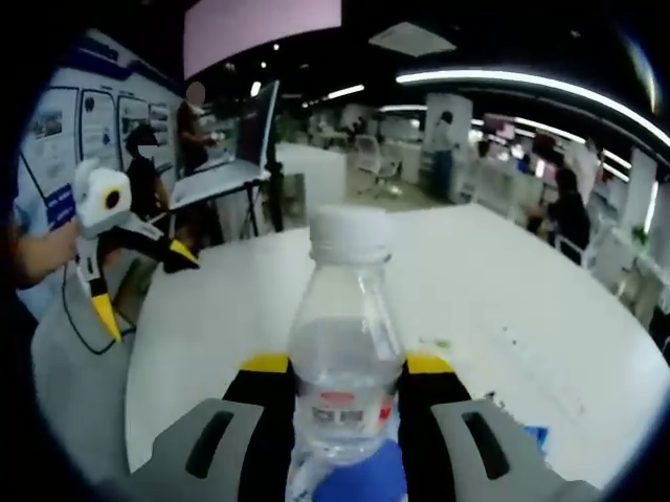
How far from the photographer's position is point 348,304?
3.37 inches

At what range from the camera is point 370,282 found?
3.39 inches

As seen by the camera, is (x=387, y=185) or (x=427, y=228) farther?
(x=387, y=185)

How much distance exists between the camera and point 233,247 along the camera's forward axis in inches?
19.23

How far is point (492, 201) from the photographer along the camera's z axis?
2.22m

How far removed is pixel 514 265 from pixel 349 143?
17.364 feet

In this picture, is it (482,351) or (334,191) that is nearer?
(482,351)

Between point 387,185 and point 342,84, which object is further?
point 342,84

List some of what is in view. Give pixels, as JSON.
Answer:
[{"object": "water bottle", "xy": [344, 366]}]

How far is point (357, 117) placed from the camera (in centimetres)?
475.2

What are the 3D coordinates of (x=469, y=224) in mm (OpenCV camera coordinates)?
(414, -103, 655)

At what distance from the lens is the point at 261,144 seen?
1.531 ft

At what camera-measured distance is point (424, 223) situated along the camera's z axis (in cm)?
63.9

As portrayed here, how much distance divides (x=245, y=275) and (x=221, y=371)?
210 mm

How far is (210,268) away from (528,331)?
0.64 m

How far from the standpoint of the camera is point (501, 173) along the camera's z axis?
79.05 inches

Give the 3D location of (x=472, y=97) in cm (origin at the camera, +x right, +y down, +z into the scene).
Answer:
(296.8, -367.3, 356.6)

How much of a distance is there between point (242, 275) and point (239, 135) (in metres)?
0.55
